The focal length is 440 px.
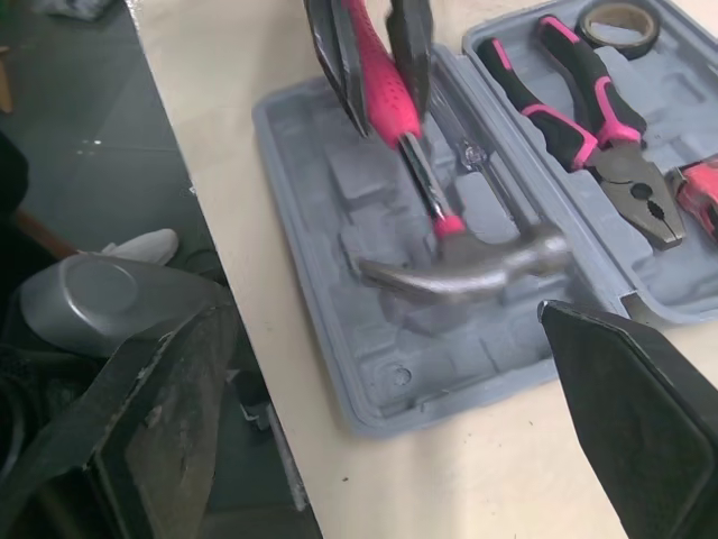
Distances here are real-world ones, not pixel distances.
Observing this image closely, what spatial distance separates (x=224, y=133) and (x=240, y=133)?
0.010 metres

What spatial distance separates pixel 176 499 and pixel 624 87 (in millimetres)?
276

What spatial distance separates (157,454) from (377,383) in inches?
5.05

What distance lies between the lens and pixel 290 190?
22.5 centimetres

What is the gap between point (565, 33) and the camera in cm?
24.8

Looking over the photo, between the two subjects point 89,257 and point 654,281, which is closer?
point 654,281

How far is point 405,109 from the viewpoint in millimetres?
193

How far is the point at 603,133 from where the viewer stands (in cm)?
22.1

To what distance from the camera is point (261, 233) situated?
0.233 metres

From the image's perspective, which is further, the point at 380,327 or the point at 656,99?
the point at 656,99

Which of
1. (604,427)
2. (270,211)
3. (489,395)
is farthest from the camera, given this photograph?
(270,211)

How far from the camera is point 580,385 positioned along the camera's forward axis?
84 mm

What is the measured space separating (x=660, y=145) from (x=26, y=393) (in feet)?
1.197

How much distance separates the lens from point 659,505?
63 mm

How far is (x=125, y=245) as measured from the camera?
111.3cm

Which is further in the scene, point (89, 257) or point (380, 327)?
point (89, 257)

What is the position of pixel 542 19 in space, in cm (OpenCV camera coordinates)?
(10.7, -14.9, 25.6)

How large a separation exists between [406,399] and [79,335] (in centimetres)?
27.5

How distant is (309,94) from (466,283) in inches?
6.22

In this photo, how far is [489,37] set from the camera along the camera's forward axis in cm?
26.2

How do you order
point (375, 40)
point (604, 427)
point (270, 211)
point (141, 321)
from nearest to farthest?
1. point (604, 427)
2. point (375, 40)
3. point (270, 211)
4. point (141, 321)

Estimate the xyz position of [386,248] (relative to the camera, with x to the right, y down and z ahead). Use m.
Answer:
(0.012, -0.011, 0.208)

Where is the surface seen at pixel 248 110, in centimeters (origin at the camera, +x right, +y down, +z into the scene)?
(-7.1, -10.2, 27.6)
